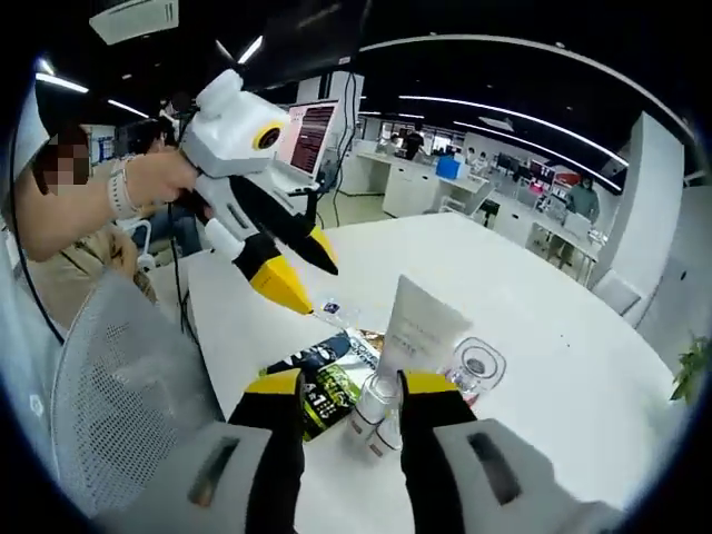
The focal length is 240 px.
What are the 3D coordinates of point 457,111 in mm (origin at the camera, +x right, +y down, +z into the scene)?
(2473, -3700, 4275)

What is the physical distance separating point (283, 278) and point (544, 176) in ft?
16.275

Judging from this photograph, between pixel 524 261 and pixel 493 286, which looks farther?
pixel 524 261

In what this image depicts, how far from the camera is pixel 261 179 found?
20.2cm

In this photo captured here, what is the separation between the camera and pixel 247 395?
0.252 ft

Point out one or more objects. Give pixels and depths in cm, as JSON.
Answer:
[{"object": "small white bottle", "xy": [374, 414], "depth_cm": 15.4}]

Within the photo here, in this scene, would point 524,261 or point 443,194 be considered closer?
point 524,261

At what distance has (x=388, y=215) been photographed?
308.2 cm

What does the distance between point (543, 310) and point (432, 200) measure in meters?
2.276

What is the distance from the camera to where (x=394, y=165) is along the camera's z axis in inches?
111.81

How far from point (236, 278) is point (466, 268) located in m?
0.573

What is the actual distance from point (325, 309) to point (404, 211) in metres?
2.707

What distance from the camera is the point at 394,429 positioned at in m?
0.139

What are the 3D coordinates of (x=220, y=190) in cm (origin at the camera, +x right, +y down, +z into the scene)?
(-10.0, -5.8, 15.1)

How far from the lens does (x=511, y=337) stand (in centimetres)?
37.6

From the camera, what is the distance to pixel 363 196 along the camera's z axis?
12.303 ft

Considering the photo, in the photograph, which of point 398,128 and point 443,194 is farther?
point 398,128

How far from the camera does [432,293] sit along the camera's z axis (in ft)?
1.568
